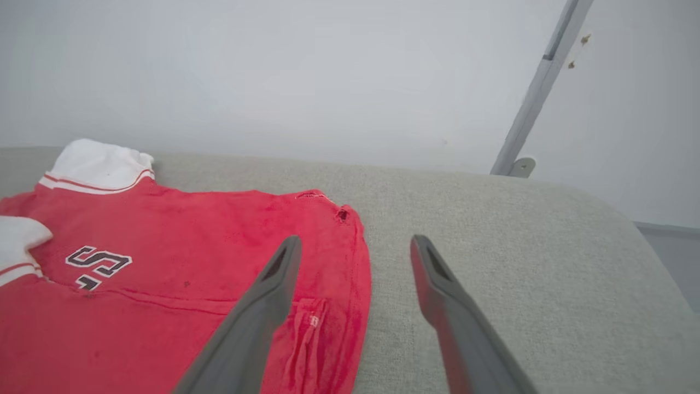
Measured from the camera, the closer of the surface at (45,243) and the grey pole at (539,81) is the surface at (45,243).
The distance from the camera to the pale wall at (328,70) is 432 mm.
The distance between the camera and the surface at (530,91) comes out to 441 mm.
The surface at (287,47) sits 411 mm from the camera.
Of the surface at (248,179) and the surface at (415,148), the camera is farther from the surface at (415,148).
